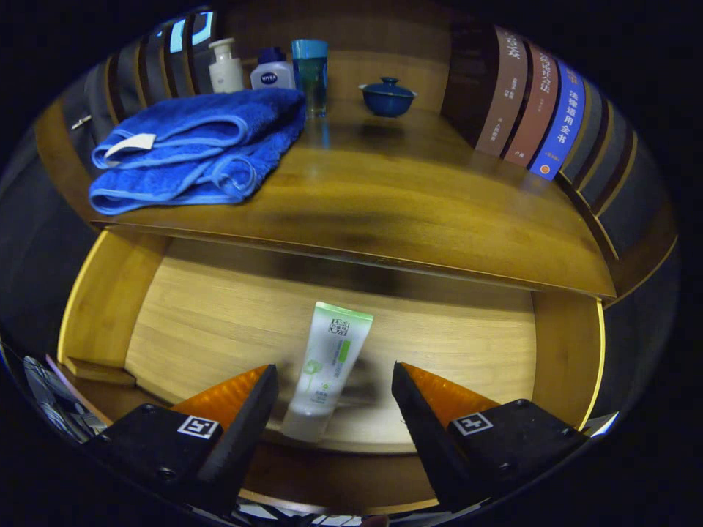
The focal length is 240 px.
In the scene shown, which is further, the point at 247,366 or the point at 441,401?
the point at 247,366

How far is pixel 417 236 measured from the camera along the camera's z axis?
134mm

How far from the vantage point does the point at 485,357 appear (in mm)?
194

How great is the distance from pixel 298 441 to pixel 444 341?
0.558ft

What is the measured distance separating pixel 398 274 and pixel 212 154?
0.20 metres

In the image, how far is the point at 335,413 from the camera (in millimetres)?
166

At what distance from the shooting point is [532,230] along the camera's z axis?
0.489 ft

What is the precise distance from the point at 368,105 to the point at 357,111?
0.02 m

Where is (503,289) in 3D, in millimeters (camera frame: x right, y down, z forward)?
(175, 32, 234)

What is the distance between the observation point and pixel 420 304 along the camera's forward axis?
221 mm

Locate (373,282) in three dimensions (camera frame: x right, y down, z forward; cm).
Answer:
(2.2, 2.1, 23.2)

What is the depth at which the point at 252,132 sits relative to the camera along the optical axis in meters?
0.12

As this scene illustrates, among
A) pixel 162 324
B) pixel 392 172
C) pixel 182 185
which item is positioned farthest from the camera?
pixel 162 324

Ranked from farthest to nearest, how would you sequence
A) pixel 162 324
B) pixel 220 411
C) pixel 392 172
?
pixel 162 324, pixel 392 172, pixel 220 411

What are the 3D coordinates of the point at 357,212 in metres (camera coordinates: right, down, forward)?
(0.004, -0.035, 0.142)

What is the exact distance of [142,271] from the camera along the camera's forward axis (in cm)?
20.1

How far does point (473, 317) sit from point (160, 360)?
0.34m

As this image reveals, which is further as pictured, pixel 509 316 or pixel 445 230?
pixel 509 316

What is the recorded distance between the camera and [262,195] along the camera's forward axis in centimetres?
14.8

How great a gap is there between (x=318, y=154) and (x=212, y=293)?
0.616 feet

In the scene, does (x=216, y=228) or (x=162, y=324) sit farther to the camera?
(x=162, y=324)

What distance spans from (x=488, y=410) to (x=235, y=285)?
24.0 cm

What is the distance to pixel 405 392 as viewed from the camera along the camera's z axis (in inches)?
4.26
